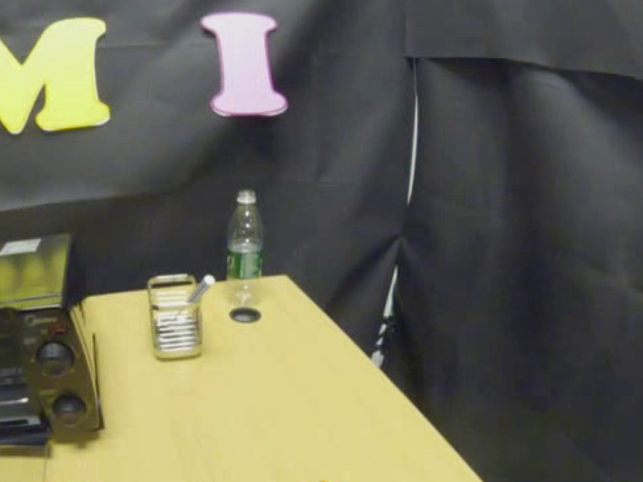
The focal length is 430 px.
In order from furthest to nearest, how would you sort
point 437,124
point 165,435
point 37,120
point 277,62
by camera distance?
point 437,124
point 277,62
point 37,120
point 165,435

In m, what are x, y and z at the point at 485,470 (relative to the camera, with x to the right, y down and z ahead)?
(0.449, 0.577, 0.839)

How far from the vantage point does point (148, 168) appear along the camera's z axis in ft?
2.735

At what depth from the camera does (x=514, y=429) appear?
2.633ft

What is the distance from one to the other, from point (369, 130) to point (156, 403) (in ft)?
2.978

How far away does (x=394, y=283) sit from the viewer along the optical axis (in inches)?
49.14

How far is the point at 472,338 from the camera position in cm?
96.3

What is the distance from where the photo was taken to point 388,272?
123.4 cm

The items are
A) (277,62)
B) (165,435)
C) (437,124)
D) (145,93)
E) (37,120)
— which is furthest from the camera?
(437,124)

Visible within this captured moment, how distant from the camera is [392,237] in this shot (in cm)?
120.4

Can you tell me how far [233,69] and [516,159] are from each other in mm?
648

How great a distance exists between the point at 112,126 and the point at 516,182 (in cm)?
85.5

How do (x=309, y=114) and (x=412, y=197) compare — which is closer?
(x=309, y=114)

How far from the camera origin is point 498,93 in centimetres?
86.6

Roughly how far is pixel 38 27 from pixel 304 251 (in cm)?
87.6

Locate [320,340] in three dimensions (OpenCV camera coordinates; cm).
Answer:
(0.1, 18.0, 67.0)

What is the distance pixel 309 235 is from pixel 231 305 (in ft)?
1.214

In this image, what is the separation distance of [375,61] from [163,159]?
64.1 centimetres

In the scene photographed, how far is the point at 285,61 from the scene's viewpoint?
0.935m

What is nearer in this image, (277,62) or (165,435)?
(165,435)

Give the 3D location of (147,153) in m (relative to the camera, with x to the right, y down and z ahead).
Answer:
(-0.349, -0.222, 0.826)

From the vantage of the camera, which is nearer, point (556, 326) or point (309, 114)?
point (556, 326)

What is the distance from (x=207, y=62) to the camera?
2.794 ft
